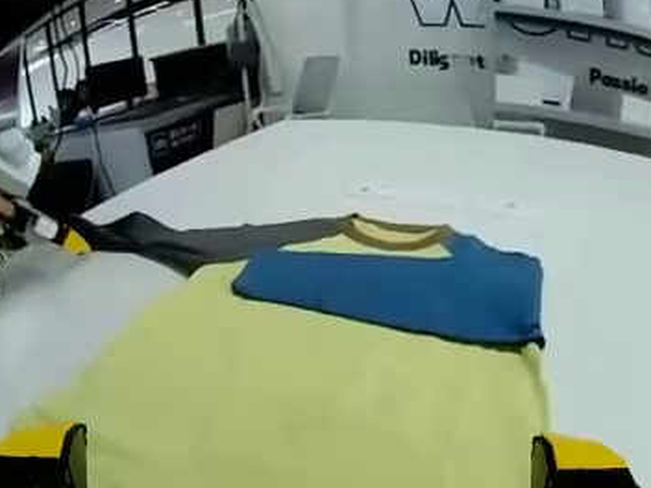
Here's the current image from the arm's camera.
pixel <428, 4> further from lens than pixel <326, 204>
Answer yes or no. Yes.
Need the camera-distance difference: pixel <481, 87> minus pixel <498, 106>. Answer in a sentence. Pixel <481, 87> is farther by 55 cm.
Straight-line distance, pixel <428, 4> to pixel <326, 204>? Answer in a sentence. They're about 239 cm apart.
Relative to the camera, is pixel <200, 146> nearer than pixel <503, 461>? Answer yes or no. No.
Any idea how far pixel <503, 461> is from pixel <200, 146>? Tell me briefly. 250 cm
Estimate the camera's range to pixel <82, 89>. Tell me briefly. 236 cm or so.
